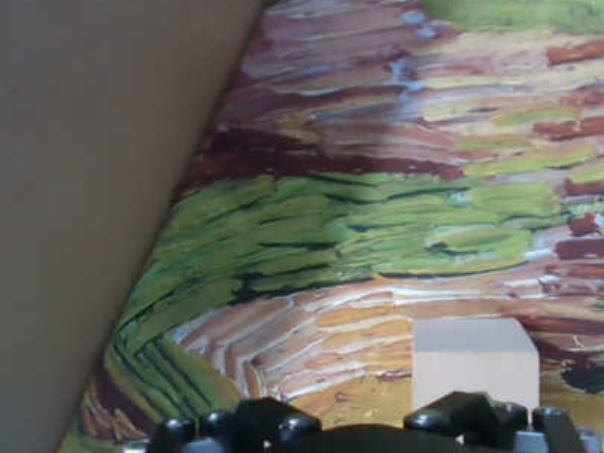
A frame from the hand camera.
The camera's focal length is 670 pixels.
camera range to the spot at column 270, row 45: 0.356m
the spot at column 401, row 152 camera distance: 0.358m
the spot at column 337, row 21 depth from viewpoint: 0.352m
the spot at column 348, row 87 z distance from camera: 0.356m
range to the spot at column 260, row 206: 0.369m
Distance (the spot at column 401, row 152, the spot at column 260, row 206): 0.082m
3D dist the spot at column 348, row 87 to the spot at column 597, row 274: 0.169m
the spot at column 597, row 274 depth value: 0.354m
